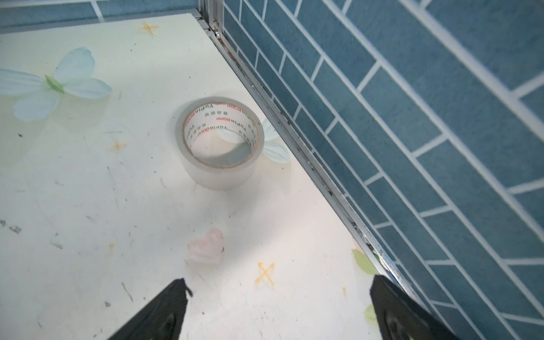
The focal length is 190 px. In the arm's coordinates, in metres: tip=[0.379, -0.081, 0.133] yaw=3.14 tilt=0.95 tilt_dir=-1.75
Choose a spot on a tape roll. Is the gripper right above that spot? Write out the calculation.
Tape roll: at (220, 141)
Going straight down, the gripper lands at: (246, 280)
Gap right in the image: about -0.045 m
Gap up in the image: about 0.156 m
Image right, in the arm's axes = (cos(yaw), sin(yaw)) = (cos(3.14), sin(3.14)) = (-1.000, 0.002)
Image up, in the arm's axes = (-sin(yaw), cos(yaw)) = (-0.002, -1.000)
Move = gap right * image right + gap up * image up = -0.045 * (-1.000, 0.002) + 0.156 * (-0.002, -1.000) = (0.045, -0.156) m
Goal = tip + move = (0.379, -0.081) + (0.045, -0.156) = (0.424, -0.237) m
Length of the move = sqrt(0.045^2 + (-0.156)^2) = 0.162 m
Lined up (within 0.02 m)? 0.162 >= 0.02, so no
